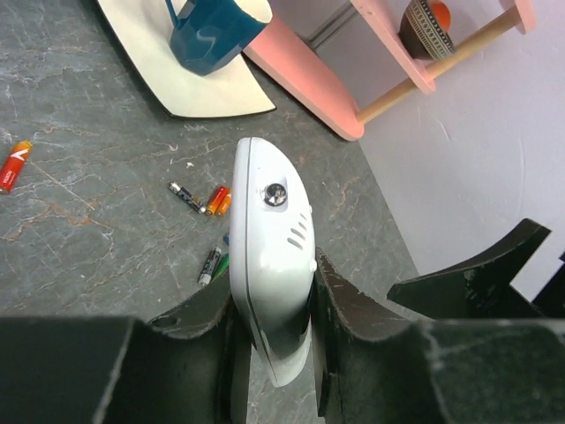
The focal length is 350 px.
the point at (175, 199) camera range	35 centimetres
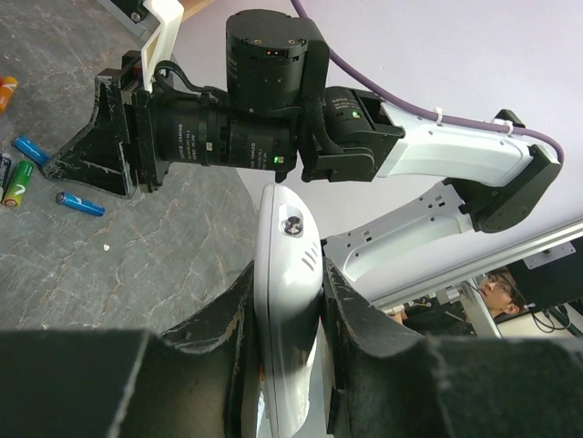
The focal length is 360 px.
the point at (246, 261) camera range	62 centimetres
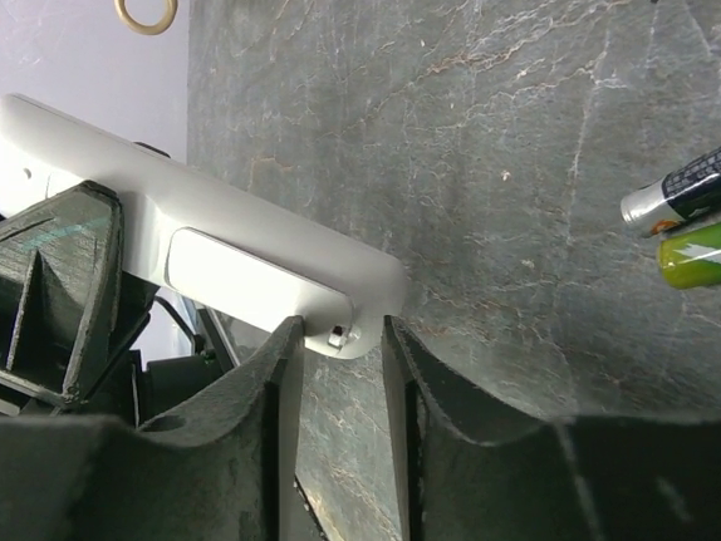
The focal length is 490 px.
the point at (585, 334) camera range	12 centimetres
